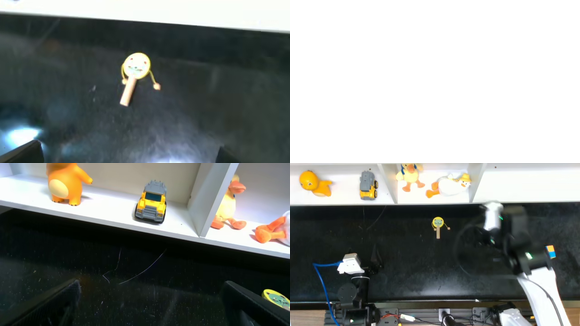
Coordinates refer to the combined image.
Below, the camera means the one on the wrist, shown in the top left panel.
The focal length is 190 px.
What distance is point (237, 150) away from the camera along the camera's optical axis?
0.279 metres

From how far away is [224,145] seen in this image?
28.5 centimetres

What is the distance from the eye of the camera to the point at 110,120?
13.54 inches

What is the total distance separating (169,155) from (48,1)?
358 millimetres

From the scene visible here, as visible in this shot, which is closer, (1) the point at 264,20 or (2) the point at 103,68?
(1) the point at 264,20

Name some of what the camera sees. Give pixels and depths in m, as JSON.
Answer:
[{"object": "rattle drum", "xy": [134, 75], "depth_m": 0.335}]

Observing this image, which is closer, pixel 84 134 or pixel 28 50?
pixel 84 134

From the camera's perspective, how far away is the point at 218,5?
25.1 cm

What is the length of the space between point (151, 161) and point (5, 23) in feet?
1.761

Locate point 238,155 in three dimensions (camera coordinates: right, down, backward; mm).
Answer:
(41, 33, -84)

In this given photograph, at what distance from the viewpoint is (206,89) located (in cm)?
31.2

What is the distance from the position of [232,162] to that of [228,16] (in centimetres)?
20.6

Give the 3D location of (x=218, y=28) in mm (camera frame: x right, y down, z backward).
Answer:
(124, -90, -330)

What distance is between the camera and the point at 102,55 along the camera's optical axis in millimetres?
382

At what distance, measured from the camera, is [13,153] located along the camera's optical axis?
0.242 ft

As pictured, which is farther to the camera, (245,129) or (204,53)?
(204,53)

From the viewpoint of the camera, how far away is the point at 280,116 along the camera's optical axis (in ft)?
0.906

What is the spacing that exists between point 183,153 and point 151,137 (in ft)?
0.183
